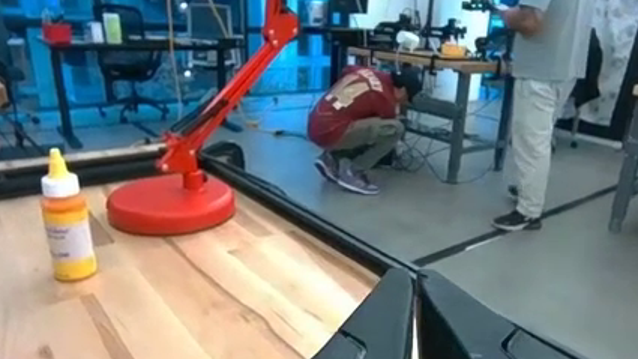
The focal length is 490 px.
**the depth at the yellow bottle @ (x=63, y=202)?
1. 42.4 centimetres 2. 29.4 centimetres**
1. 42.4 centimetres

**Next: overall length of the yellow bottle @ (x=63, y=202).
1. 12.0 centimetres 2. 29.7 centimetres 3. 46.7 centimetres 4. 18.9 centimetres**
1. 12.0 centimetres

